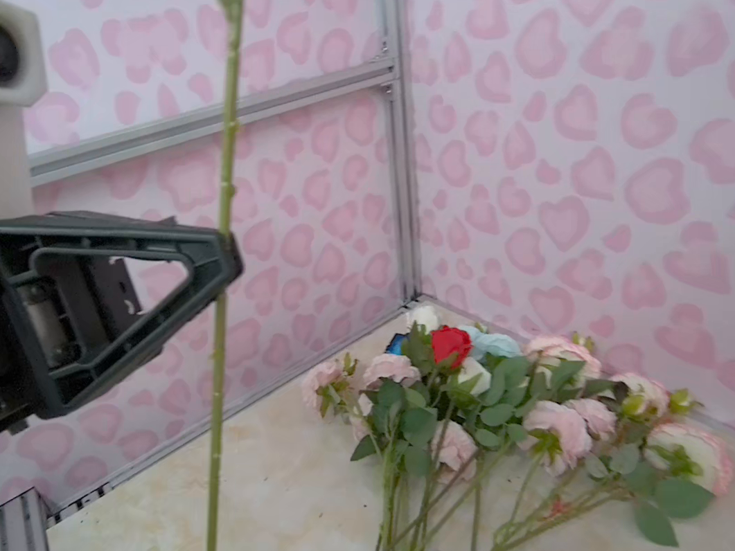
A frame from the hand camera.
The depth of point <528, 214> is 731mm.
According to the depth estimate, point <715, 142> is 541mm from the camera.
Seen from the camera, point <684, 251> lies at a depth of 591mm.
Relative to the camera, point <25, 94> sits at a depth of 163mm.
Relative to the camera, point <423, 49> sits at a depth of 777mm.
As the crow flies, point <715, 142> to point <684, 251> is 115mm.
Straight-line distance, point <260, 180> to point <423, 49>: 322mm.
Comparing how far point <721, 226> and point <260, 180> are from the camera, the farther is point <260, 180>.
